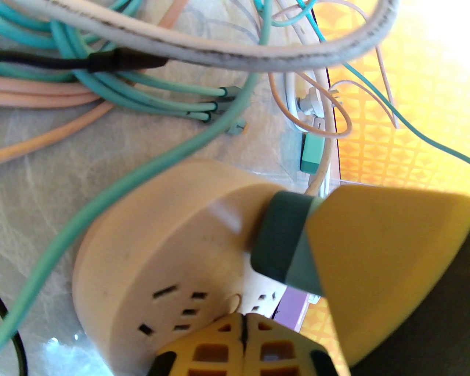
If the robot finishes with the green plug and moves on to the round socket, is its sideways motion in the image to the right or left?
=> left
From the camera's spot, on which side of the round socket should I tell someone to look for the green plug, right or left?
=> right
